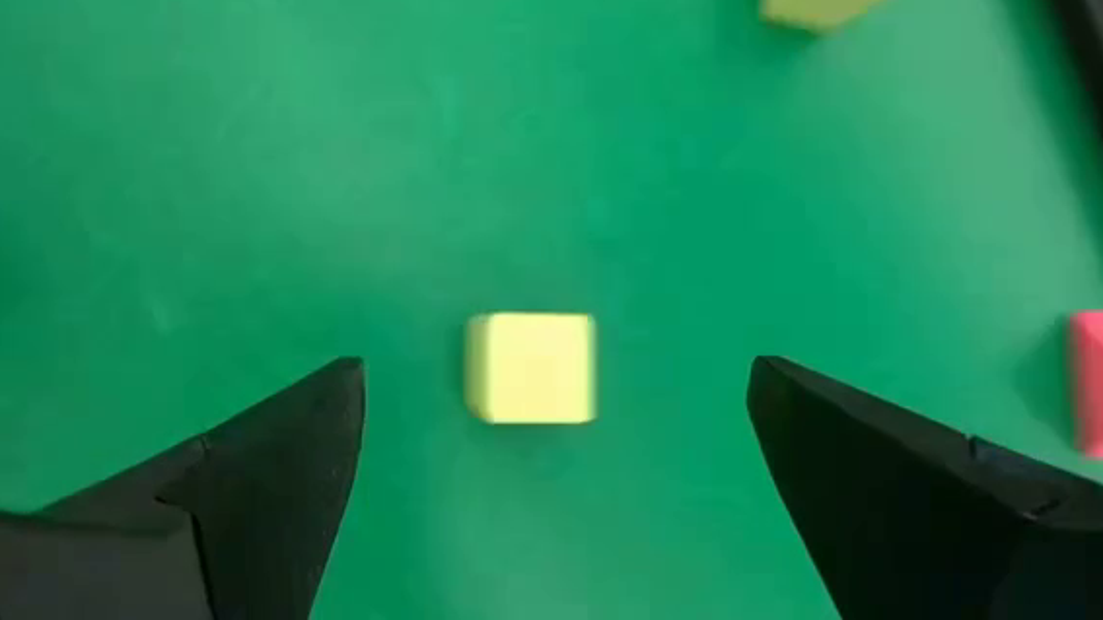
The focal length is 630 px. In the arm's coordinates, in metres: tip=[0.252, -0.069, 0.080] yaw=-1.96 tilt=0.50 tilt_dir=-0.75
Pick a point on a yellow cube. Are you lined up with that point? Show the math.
Yellow cube: pixel (532, 366)
Where the gripper would land: (497, 365)
Error right in the picture ≈ 0.010 m
Error up in the picture ≈ 0.000 m
Picture right, in the arm's axes = (cos(yaw), sin(yaw)) = (cos(-1.96), sin(-1.96)) = (-0.379, -0.925)
Picture up, in the arm's axes = (-sin(yaw), cos(yaw)) = (0.925, -0.379)
Move = error right × picture right + error up × picture up = 0.010 × (-0.379, -0.925) + 0.000 × (0.925, -0.379) = (-0.004, -0.009) m
New position = tip + move = (0.252, -0.069) + (-0.004, -0.009) = (0.248, -0.078) m
Length of the move = √((-0.004)² + (-0.009)²) = 0.010 m
Lined up (within 0.02 m)? 0.010 < 0.02, so yes
